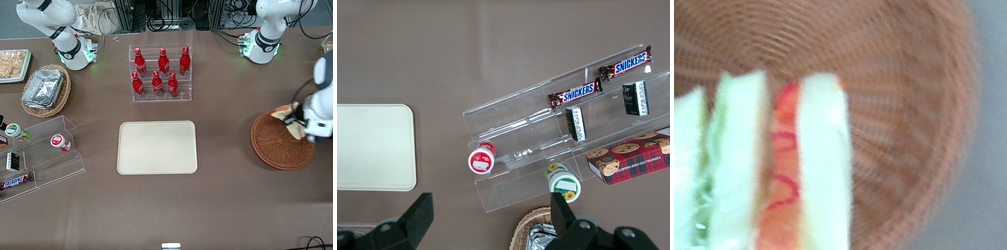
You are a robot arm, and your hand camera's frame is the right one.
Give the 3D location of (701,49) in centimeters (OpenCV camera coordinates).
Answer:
(-10.5, -5.6, 38.4)

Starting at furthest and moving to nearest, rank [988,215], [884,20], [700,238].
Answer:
1. [988,215]
2. [884,20]
3. [700,238]

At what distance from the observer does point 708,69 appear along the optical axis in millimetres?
386

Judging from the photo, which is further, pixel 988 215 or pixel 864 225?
pixel 988 215

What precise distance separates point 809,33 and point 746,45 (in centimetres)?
4.8

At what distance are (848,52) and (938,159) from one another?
0.334 ft

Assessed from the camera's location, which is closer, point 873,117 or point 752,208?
point 752,208

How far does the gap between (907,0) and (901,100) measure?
0.225 ft

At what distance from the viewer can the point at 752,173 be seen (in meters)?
0.116

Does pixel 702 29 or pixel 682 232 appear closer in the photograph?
pixel 682 232

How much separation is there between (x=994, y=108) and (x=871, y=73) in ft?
0.315

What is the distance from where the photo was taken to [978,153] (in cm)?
38.6

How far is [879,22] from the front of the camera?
36.2 cm

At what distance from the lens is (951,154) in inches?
12.97

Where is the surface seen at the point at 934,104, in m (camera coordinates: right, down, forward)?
(0.064, -0.013, 0.343)

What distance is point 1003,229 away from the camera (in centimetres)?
39.5

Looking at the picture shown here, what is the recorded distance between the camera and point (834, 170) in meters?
0.119

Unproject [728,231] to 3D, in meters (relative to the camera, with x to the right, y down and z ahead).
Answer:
(-0.025, 0.024, 0.109)

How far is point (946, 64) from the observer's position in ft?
1.076

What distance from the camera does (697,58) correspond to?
38.5 centimetres

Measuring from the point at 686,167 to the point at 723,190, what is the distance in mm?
13

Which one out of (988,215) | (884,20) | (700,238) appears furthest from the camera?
(988,215)

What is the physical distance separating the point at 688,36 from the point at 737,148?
0.944 ft
